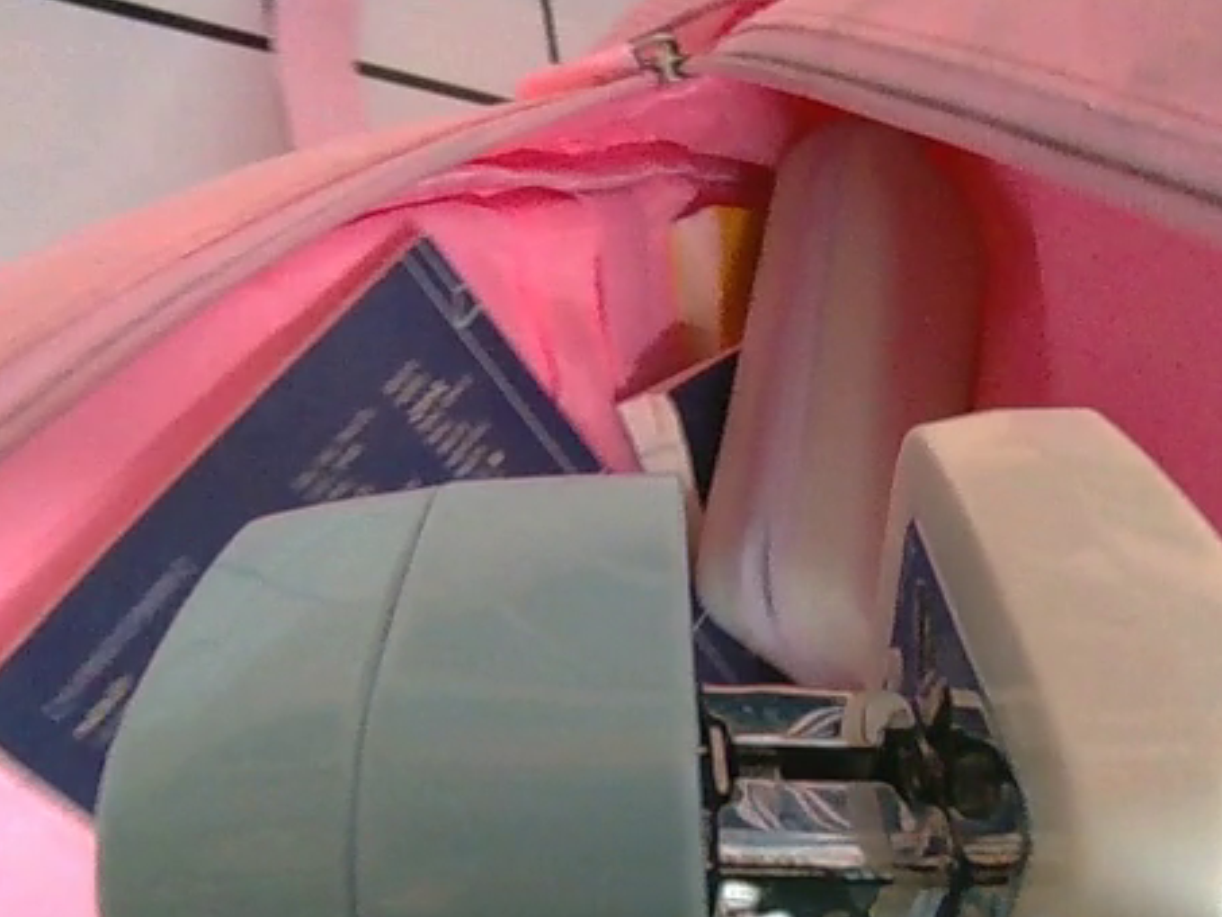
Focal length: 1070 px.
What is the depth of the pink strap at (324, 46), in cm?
29.1
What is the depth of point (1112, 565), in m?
0.054
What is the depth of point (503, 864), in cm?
4.5
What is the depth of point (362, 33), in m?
0.292
